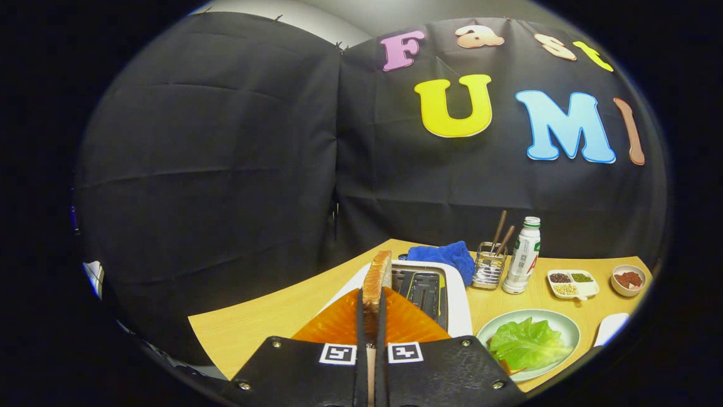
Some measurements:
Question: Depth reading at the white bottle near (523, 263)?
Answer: 0.316 m

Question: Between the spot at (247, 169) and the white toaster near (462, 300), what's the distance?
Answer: 0.809 m

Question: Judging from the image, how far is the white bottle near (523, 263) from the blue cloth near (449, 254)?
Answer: 0.198 m

